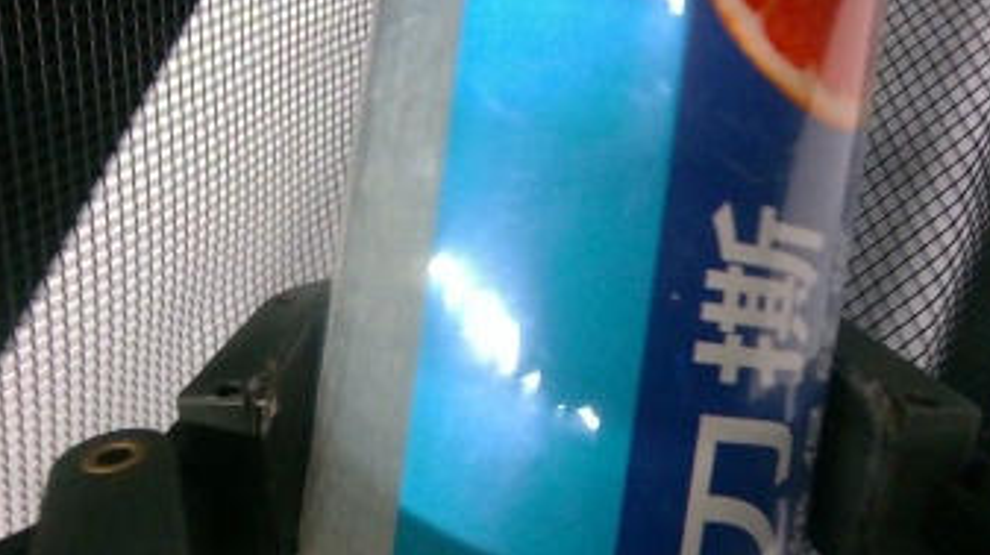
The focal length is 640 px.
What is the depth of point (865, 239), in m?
0.152
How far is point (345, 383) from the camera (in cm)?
6.6
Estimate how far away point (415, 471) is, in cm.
6.0
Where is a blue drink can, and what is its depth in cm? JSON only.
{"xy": [618, 283], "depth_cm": 5.5}
